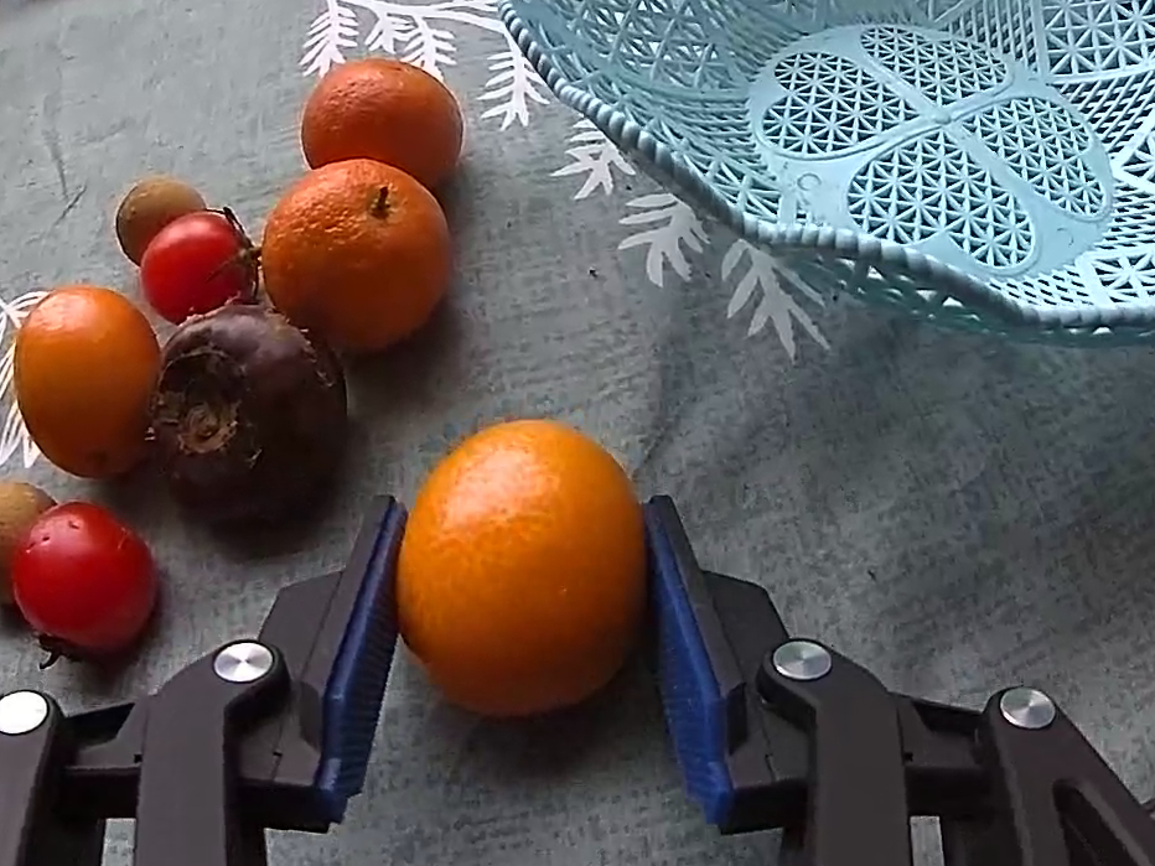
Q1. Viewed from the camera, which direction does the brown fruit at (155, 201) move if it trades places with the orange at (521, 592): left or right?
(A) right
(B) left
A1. A

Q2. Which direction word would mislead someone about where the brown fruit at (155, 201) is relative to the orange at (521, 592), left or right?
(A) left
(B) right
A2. B

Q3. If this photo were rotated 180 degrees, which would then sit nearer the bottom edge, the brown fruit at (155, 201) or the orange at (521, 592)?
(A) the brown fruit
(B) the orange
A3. A

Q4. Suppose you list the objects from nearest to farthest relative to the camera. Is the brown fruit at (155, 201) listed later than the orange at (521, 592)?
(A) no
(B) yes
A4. B

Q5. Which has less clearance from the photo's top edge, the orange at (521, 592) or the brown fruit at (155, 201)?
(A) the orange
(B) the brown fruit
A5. B

